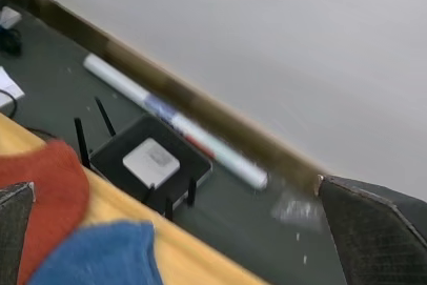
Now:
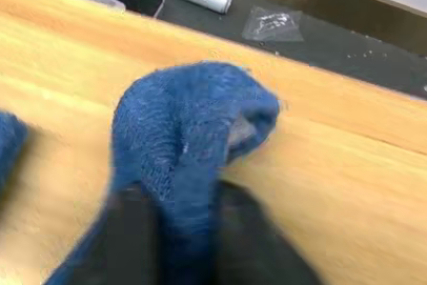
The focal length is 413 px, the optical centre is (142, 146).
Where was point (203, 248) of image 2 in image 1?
out of view
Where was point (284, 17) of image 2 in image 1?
[309, 206]
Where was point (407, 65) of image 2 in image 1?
hidden
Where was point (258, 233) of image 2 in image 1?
out of view
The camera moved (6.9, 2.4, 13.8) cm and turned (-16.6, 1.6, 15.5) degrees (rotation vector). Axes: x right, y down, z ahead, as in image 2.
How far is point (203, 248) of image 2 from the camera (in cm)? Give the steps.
Same point in image 1: out of view, so can't triangulate
Depth ≈ 8.2 cm
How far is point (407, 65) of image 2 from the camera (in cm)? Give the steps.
Same point in image 1: hidden, so can't triangulate
Depth ≈ 88.9 cm
